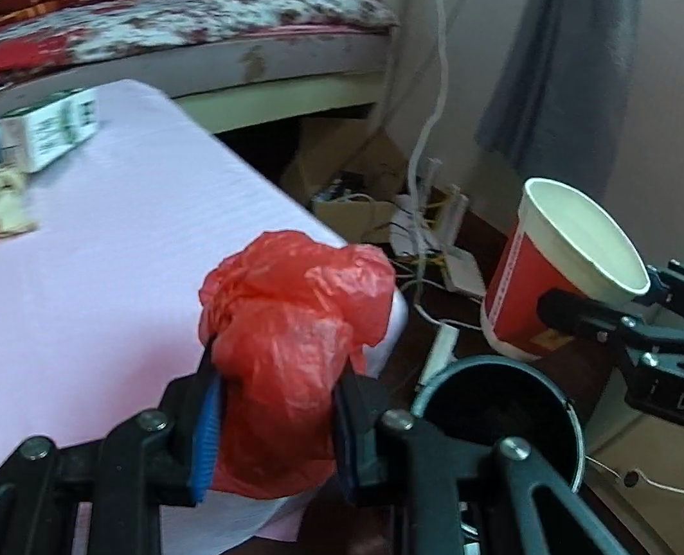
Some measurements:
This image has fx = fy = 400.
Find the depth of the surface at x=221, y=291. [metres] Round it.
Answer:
About 0.12 m
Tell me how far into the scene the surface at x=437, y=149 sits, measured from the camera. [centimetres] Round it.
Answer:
About 103 cm
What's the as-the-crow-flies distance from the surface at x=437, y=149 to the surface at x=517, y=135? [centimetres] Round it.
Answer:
About 35 cm
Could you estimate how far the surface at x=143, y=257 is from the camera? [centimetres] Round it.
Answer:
About 23 cm
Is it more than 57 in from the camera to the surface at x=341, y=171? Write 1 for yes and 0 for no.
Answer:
0
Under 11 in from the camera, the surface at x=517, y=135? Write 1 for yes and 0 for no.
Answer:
0
